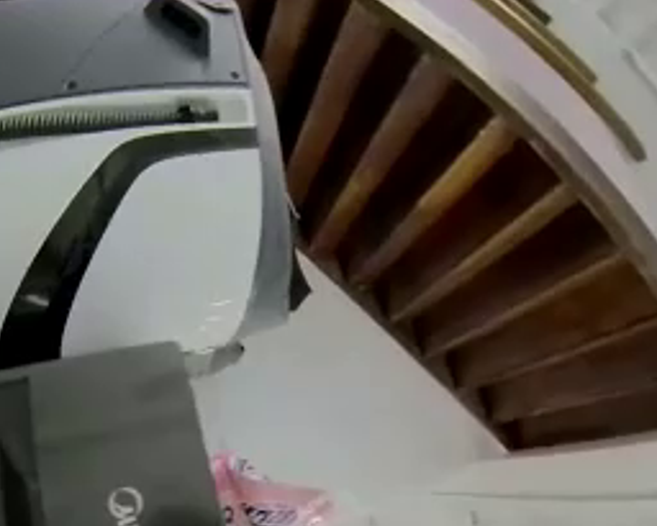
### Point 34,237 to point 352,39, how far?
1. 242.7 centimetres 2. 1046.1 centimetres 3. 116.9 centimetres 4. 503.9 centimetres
3

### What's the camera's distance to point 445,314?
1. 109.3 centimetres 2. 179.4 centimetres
2

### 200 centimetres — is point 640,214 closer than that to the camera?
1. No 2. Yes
2

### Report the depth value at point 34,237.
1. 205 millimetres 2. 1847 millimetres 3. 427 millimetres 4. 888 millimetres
3

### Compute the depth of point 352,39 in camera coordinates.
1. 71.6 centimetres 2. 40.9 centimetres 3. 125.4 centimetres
3

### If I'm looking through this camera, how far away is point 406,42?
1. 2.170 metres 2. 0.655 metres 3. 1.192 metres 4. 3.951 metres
3

